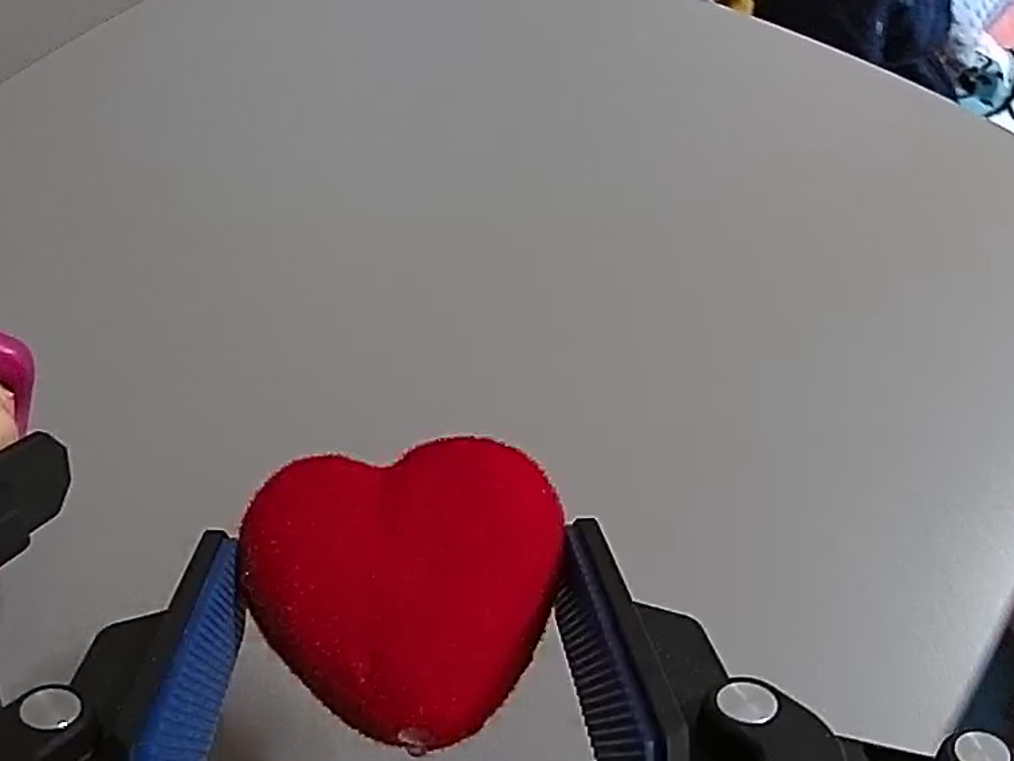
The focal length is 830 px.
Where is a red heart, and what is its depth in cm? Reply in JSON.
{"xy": [399, 587], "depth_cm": 10.5}
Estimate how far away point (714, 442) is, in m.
0.208
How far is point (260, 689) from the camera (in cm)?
18.2
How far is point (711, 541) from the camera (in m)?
0.190
